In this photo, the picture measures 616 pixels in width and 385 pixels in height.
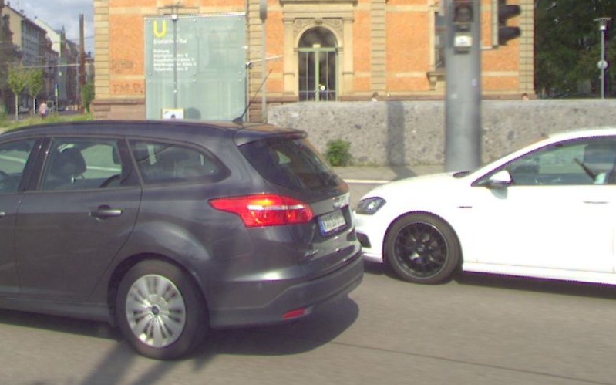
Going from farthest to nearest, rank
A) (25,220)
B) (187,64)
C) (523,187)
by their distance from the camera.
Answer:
(187,64), (523,187), (25,220)

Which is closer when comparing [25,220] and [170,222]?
[170,222]

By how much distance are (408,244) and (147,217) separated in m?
3.26

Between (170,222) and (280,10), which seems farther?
(280,10)

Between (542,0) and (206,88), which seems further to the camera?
(542,0)

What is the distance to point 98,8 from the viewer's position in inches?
1286

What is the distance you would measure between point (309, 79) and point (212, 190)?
29.9 metres

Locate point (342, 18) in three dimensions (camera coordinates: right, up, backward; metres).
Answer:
(1.50, 7.42, -33.81)

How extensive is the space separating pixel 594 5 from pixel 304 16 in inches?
1526

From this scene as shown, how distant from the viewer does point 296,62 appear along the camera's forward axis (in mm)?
39865

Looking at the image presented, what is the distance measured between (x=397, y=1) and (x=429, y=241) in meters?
29.4

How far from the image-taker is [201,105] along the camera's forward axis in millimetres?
25061

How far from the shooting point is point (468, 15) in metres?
10.2

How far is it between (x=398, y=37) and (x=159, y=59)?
45.8ft

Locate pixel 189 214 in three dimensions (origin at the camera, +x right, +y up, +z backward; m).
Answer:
(-0.75, -0.13, -4.72)

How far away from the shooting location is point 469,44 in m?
10.2

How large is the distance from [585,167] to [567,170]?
147mm

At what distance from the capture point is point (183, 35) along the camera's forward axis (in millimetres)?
24814

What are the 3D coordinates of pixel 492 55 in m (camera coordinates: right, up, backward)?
(8.29, 6.10, -36.07)

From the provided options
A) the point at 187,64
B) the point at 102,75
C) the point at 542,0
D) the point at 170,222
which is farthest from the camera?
the point at 542,0

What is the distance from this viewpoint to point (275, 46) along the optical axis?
33.5 metres

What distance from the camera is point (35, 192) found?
545 centimetres

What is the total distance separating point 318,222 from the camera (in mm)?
5364
